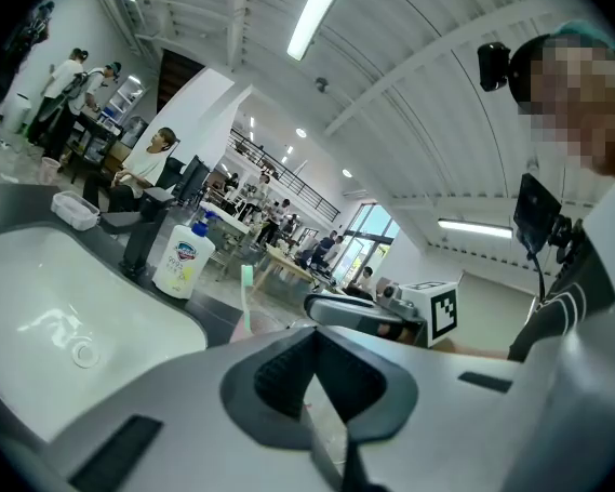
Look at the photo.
The spot at pixel (259, 306) or the spot at pixel (359, 243), which one's closer? Answer in a sentence. The spot at pixel (259, 306) is closer.
How far from the camera would you say the spot at pixel (369, 215) is? Tell me briefly. Close to 4.50 m.
What depth would a depth sensor at the camera report for the spot at pixel (324, 229)? Tell me briefly. Around 4.35 m.
What distance separates the spot at pixel (279, 314) from the camera? Answer in a sentence. The spot at pixel (279, 314) sits about 2.18 m away.
How far does the camera sit from the spot at pixel (216, 238)? Tell me briefly. Estimated at 2.17 m.
At what distance from the camera does the spot at pixel (335, 133) appear? Answer in a sentence. It's about 2.32 m away.
